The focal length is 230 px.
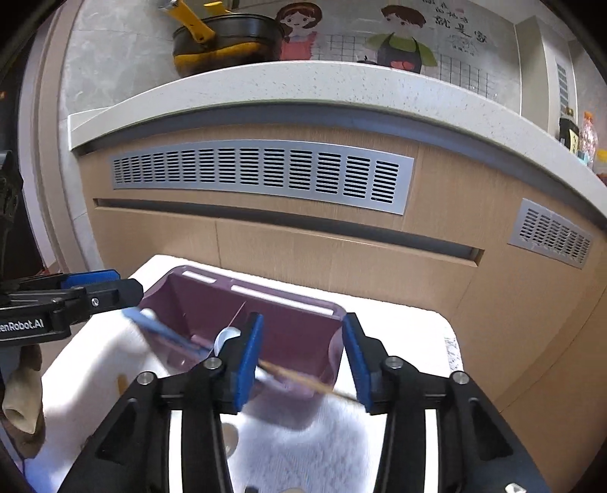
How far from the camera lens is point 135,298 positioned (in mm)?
129

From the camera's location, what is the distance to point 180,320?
23.9 centimetres

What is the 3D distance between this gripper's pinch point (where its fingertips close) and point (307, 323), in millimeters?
74

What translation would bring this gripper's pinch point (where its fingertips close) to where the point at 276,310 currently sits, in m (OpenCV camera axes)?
(-0.024, 0.011, 0.075)

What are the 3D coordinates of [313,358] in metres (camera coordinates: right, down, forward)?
(0.011, 0.101, 0.219)

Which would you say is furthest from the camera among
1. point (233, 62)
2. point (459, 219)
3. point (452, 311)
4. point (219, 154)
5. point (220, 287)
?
point (233, 62)

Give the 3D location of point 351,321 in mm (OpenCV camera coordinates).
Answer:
(25, 32, 112)

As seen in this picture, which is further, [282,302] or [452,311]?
[452,311]

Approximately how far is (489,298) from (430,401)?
38.2 cm

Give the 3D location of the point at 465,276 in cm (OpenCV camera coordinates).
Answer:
(26.2, 3.1, 30.8)

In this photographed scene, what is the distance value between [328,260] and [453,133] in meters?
0.261

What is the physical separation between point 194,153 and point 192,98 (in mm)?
94

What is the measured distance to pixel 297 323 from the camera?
0.203m

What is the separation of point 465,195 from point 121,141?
61.8cm

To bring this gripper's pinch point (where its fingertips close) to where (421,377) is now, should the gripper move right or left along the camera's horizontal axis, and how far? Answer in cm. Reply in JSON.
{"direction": "right", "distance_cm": 4.3}

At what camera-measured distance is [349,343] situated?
10.1 cm

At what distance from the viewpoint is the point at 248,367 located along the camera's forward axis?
0.084 m

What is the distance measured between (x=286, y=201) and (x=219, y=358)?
273mm

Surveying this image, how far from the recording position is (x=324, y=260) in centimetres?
35.9

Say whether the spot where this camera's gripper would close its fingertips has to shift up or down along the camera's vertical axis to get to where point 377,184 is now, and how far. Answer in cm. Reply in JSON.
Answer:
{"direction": "up", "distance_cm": 13.1}

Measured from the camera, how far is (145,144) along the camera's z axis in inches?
12.69

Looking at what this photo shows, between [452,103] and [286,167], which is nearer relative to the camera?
[452,103]

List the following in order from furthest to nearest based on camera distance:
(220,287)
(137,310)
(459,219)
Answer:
(459,219) > (220,287) > (137,310)

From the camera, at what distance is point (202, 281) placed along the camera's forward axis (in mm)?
218

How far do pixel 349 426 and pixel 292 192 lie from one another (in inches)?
11.72

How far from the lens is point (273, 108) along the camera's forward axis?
0.855 ft

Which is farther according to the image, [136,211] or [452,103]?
[136,211]
